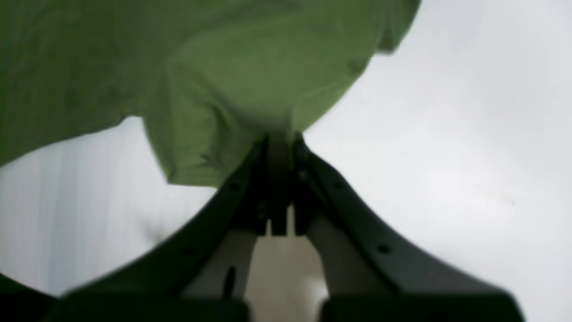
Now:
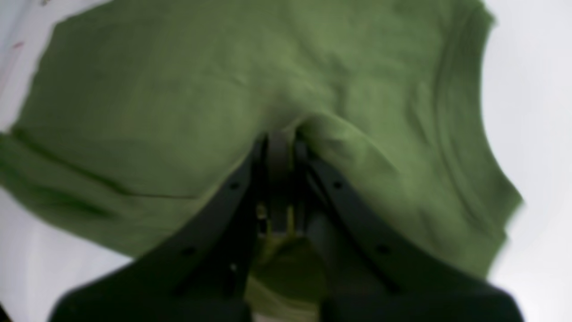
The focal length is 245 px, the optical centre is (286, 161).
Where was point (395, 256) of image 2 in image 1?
on the gripper
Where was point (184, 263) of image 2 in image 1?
on the gripper
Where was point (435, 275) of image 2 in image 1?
on the gripper
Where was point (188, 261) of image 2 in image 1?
on the gripper
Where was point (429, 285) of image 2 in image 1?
on the gripper
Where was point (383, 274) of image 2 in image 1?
on the gripper
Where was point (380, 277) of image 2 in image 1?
on the gripper
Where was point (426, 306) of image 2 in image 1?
on the gripper
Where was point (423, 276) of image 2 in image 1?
on the gripper
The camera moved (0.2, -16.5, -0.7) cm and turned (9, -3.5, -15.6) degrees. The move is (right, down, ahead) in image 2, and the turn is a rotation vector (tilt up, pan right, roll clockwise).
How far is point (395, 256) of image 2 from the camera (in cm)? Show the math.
In image 1: it moves with the camera, so can't triangulate
Estimated depth ~ 5.5 cm
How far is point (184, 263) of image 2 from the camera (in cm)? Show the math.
In image 1: it moves with the camera, so can't triangulate
Estimated depth ~ 5.4 cm
